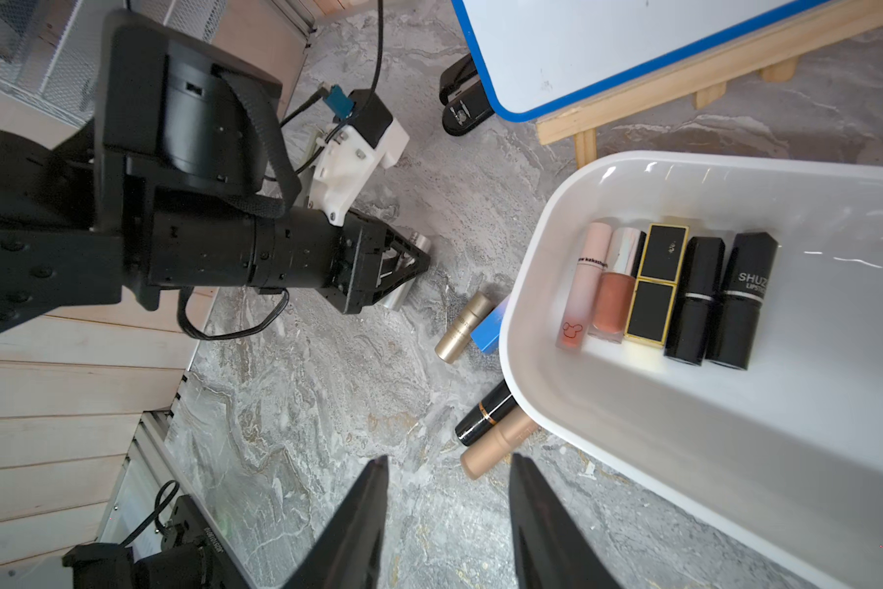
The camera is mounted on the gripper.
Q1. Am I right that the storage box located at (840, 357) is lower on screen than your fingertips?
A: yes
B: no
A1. B: no

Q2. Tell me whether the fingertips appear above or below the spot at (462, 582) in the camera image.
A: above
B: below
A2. A: above

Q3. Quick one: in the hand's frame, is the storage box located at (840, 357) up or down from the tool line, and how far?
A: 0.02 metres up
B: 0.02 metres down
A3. B: 0.02 metres down

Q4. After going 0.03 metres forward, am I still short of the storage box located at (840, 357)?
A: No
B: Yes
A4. B: Yes

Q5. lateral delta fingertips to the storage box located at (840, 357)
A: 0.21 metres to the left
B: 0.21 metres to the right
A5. B: 0.21 metres to the right

